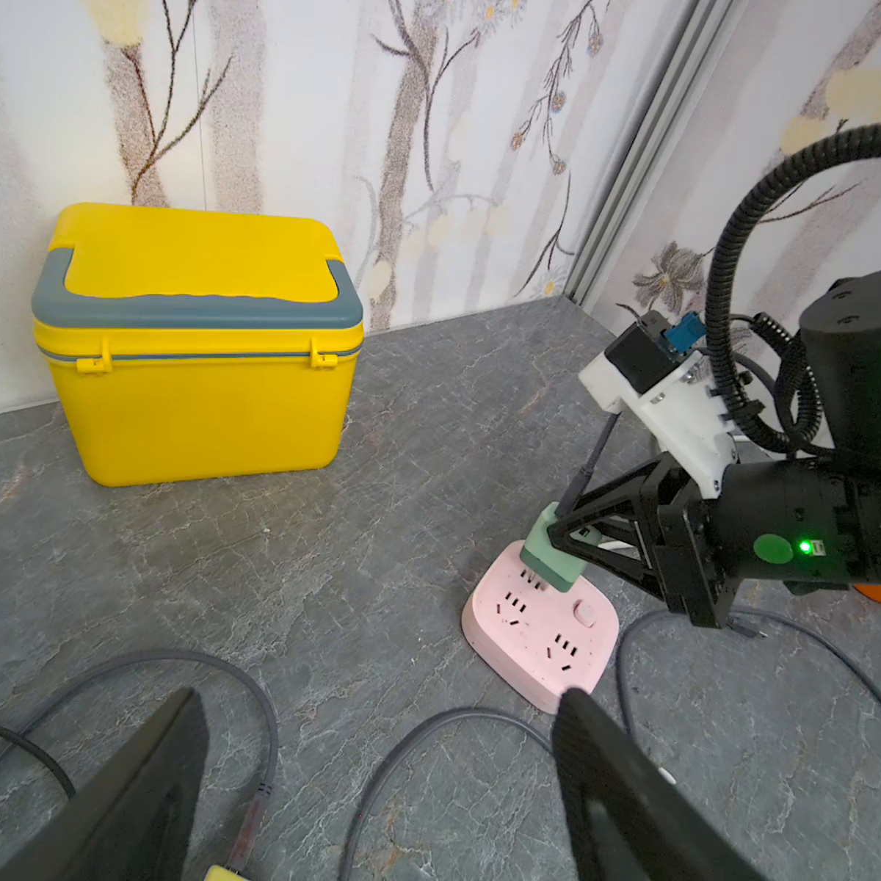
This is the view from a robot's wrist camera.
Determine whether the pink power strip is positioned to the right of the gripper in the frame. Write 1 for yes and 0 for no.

1

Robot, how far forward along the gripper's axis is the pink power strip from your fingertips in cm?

19.1 centimetres.

